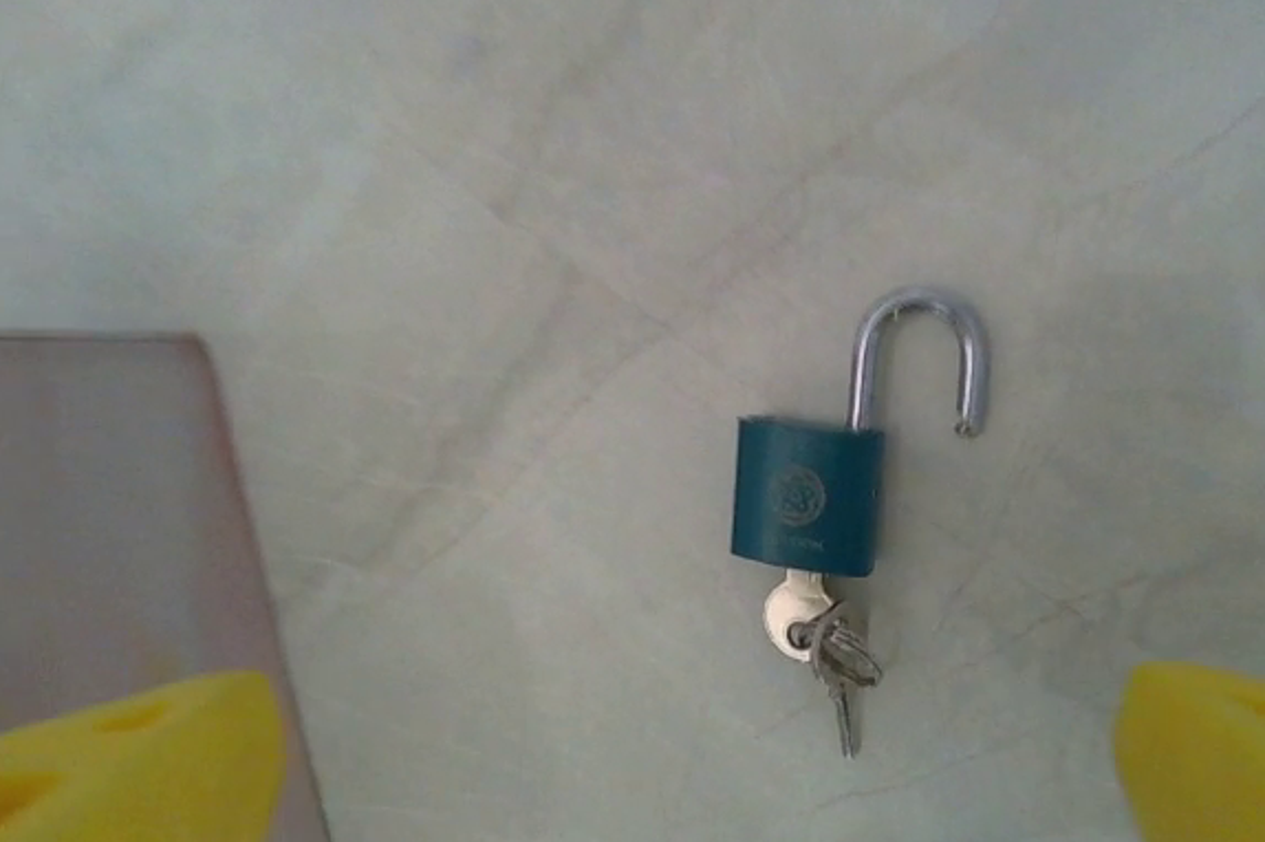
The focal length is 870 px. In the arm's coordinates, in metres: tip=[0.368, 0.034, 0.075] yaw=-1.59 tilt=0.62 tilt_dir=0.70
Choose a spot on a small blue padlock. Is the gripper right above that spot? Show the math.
Small blue padlock: at (807, 477)
Spot straight below the gripper: (851, 583)
Offset right in the image ~ -0.004 m
Offset up in the image ~ 0.019 m
Image right, in the arm's axes = (cos(yaw), sin(yaw)) = (cos(-1.59), sin(-1.59)) = (-0.019, -1.000)
Image up, in the arm's axes = (-sin(yaw), cos(yaw)) = (1.000, -0.019)
Move = offset right * image right + offset up * image up = -0.004 * (-0.019, -1.000) + 0.019 * (1.000, -0.019) = (0.019, 0.004) m
Target = tip + move = (0.368, 0.034) + (0.019, 0.004) = (0.387, 0.038) m
Length of the move = sqrt(0.019**2 + 0.004**2) = 0.019 m
Lined up (within 0.02 m)? 0.019 < 0.02, so yes
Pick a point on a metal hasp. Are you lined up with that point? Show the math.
Metal hasp: at (928, 300)
Spot straight below the gripper: (851, 583)
Offset right in the image ~ 0.014 m
Offset up in the image ~ 0.048 m
Image right, in the arm's axes = (cos(yaw), sin(yaw)) = (cos(-1.59), sin(-1.59)) = (-0.019, -1.000)
Image up, in the arm's axes = (-sin(yaw), cos(yaw)) = (1.000, -0.019)
Move = offset right * image right + offset up * image up = 0.014 * (-0.019, -1.000) + 0.048 * (1.000, -0.019) = (0.048, -0.015) m
Target = tip + move = (0.368, 0.034) + (0.048, -0.015) = (0.416, 0.019) m
Length of the move = sqrt(0.048**2 + (-0.015)**2) = 0.050 m
Lined up (within 0.02 m)? 0.050 >= 0.02, so no
